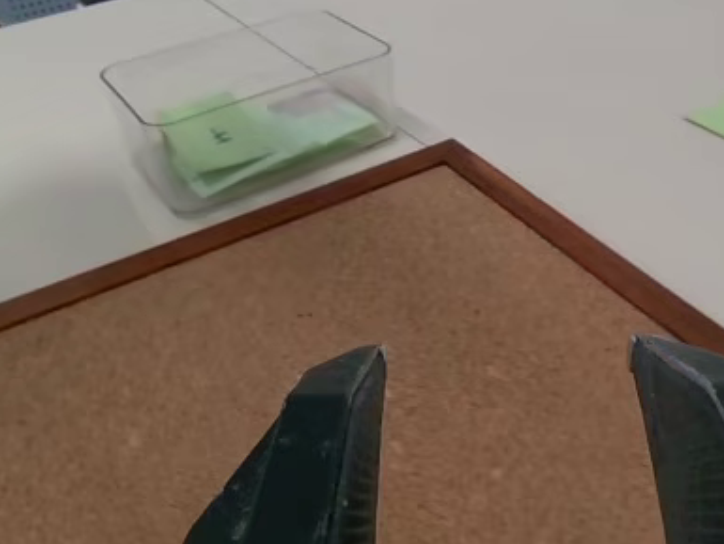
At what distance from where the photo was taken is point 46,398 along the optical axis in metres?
0.294

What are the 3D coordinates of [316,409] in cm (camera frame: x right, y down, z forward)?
(-0.5, 1.4, 7.7)

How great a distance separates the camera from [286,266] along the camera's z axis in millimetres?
346

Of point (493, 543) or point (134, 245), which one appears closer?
point (493, 543)

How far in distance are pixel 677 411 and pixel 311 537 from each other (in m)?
0.045

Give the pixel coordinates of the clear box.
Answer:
(345, 51)

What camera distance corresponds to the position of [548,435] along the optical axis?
253mm

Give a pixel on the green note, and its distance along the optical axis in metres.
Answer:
(232, 140), 0.423 metres

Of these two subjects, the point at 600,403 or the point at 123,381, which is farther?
the point at 123,381

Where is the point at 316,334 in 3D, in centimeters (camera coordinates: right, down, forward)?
(-1.8, 2.6, 30.7)

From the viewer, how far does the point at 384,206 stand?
0.378 metres

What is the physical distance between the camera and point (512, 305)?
0.307m

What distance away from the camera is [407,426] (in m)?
0.263

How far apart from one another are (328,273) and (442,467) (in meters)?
0.119

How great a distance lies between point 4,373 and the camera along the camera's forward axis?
1.010 feet

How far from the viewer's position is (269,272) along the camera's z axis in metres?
0.345

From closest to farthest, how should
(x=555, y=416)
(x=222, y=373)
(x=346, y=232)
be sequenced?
(x=555, y=416)
(x=222, y=373)
(x=346, y=232)

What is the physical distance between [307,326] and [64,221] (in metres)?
0.171

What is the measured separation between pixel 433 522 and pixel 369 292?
0.117 meters
